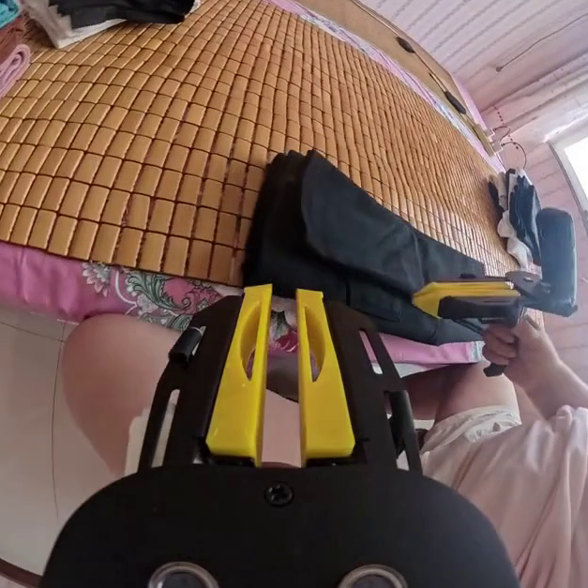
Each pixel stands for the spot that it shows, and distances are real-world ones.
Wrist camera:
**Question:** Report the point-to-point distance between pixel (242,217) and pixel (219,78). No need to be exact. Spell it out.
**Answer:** twenty-five centimetres

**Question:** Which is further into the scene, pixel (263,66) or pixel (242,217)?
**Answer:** pixel (263,66)

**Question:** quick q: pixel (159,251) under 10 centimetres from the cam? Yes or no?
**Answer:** no

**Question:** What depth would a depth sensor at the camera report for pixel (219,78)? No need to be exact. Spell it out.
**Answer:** thirty-one centimetres

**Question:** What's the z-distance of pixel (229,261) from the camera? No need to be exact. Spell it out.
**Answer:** twenty-six centimetres

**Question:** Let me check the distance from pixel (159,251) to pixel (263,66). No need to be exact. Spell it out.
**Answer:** thirty-nine centimetres

